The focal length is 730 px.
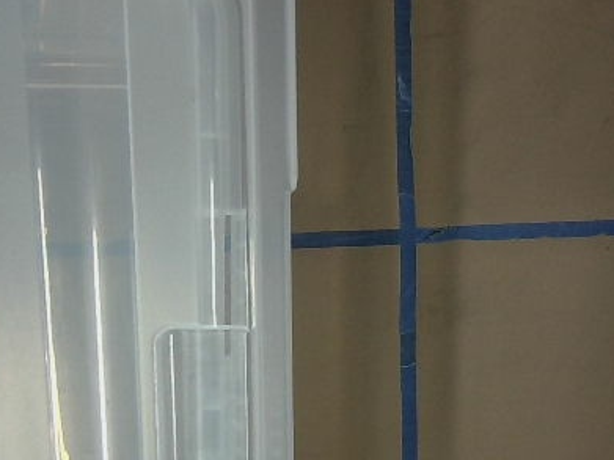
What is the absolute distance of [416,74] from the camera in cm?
44.6

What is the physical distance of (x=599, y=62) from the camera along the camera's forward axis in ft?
1.465

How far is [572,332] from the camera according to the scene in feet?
1.521

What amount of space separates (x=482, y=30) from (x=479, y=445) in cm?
26.1

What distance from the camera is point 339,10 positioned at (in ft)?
1.448

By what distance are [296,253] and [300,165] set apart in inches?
2.13

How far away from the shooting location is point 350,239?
17.93 inches

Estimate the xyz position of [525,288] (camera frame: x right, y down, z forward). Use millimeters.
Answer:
(138, 37, 460)

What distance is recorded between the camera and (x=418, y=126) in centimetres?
44.9

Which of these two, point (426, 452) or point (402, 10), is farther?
point (426, 452)

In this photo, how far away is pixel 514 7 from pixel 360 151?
0.123 metres

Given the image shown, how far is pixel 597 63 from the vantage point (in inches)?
17.59

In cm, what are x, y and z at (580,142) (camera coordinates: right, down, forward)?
(16.7, -5.4, 45.1)

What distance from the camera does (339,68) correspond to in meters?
0.445

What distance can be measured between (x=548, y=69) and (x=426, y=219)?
0.115m

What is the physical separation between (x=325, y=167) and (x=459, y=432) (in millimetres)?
193

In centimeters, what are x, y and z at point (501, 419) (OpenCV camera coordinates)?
(12.7, 12.4, 46.9)

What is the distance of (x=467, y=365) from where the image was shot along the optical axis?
18.30 inches

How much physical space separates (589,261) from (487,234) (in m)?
0.068
